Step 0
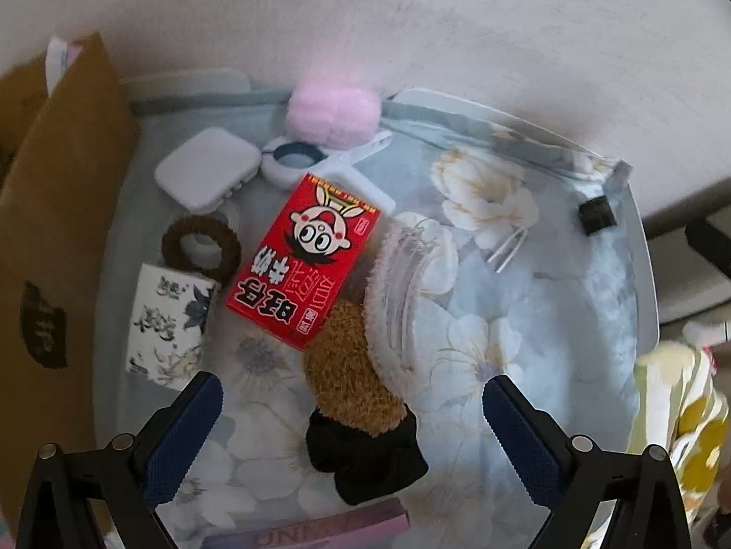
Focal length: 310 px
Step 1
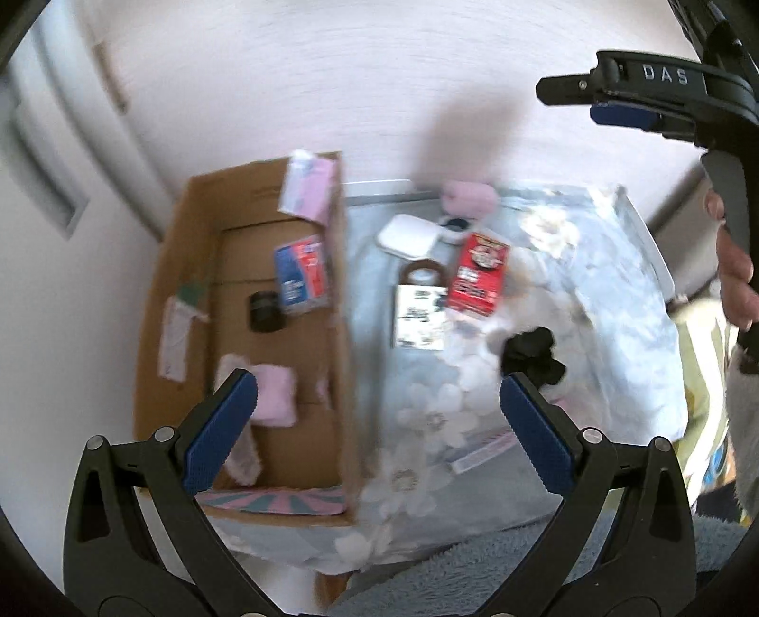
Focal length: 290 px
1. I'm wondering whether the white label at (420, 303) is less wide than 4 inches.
yes
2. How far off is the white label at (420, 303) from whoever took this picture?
Estimated at 12.0 inches.
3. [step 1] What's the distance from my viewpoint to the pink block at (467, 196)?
Around 13.4 inches.
